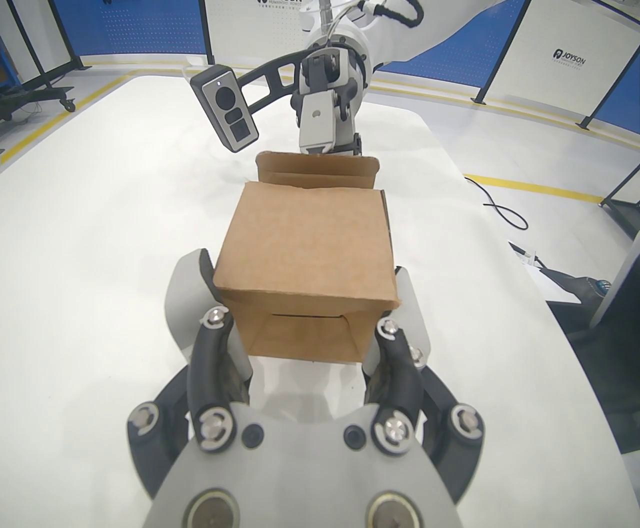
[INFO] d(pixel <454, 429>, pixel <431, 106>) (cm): 302.5
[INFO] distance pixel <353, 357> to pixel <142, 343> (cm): 13.9
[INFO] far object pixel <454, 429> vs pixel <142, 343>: pixel <142, 343>
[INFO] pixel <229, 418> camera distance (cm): 5.9
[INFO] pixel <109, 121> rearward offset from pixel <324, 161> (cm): 20.2
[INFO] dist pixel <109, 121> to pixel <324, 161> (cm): 39.6
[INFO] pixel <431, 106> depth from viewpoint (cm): 229.0
